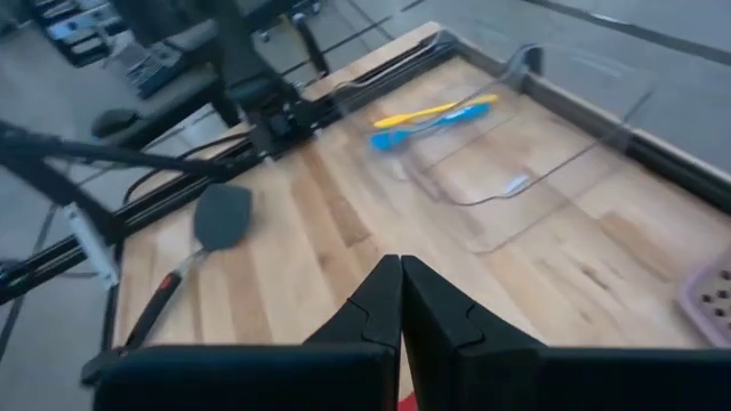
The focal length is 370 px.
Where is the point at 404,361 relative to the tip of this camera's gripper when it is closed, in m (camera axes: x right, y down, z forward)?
(0.029, 0.141, 0.273)

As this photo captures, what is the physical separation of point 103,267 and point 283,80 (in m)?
0.440

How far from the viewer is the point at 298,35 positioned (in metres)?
1.455

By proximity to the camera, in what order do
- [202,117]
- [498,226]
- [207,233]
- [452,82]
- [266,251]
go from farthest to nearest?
[202,117], [452,82], [207,233], [266,251], [498,226]

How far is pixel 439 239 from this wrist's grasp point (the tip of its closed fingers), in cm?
36.7

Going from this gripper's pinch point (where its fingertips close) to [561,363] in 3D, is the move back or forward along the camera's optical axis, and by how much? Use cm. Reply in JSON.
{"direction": "back", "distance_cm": 7.5}

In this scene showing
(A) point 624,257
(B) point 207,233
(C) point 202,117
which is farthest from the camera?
(C) point 202,117

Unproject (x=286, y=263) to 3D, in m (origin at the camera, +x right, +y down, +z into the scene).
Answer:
(-0.113, 0.080, 0.525)

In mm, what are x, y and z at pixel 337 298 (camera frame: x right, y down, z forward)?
(-36, 114, 460)

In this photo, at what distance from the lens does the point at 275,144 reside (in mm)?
695

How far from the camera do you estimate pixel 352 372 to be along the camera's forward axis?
34 mm

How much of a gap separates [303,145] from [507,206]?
395 millimetres

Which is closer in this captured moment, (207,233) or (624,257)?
(624,257)

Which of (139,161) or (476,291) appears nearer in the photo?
(476,291)

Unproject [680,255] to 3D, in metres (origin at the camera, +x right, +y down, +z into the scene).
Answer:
(0.310, 0.048, 0.363)

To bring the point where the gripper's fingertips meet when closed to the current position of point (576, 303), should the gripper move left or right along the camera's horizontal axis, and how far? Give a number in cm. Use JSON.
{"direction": "right", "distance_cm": 19.8}

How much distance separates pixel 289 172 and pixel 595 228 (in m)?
0.471

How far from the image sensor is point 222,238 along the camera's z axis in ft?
1.912

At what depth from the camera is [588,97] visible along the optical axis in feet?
1.550

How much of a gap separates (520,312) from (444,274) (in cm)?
9.0

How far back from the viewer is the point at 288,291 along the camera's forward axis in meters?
0.490

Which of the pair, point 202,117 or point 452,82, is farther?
point 202,117

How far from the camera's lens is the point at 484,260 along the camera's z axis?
427 millimetres

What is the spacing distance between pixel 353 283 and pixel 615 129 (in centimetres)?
37.5

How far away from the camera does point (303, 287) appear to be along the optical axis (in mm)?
488

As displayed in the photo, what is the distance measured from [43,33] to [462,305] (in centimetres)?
36.8

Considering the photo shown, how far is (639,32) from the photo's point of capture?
76.98 inches
